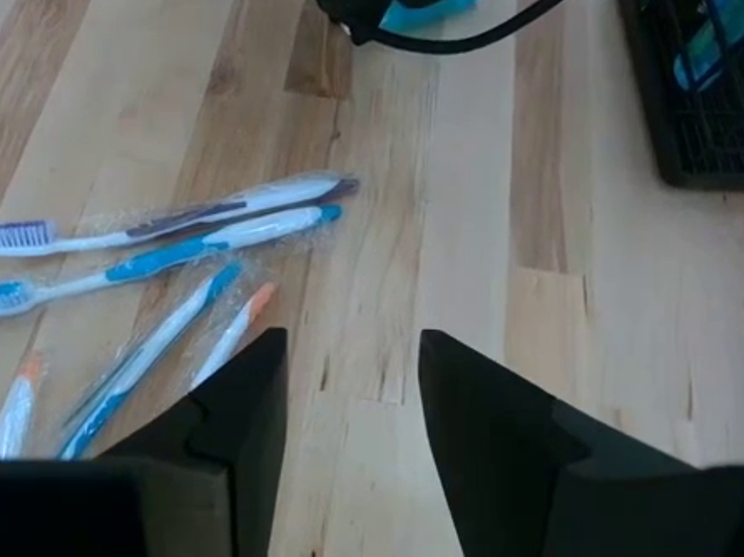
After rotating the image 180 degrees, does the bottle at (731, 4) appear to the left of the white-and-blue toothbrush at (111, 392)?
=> Yes
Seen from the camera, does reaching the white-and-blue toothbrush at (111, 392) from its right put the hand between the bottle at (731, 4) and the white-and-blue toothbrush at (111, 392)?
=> Yes
